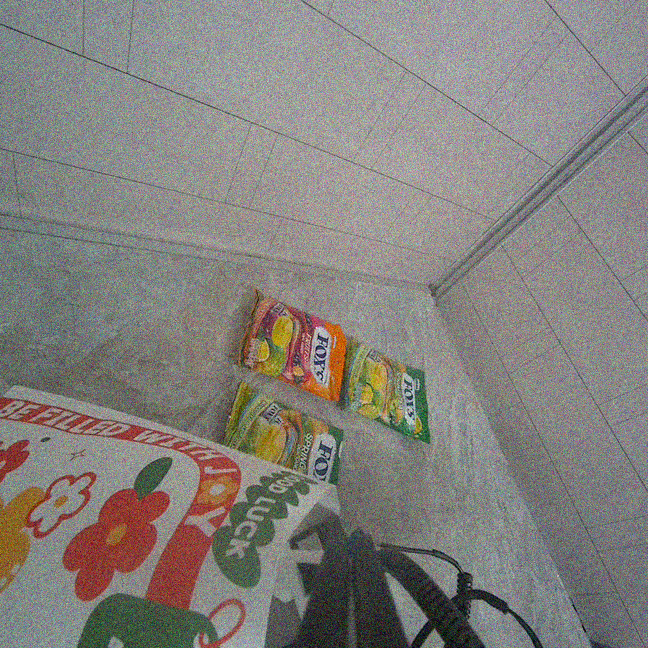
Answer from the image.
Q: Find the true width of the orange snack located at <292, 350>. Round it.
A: approx. 12 cm
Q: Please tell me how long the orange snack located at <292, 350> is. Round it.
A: approx. 16 cm
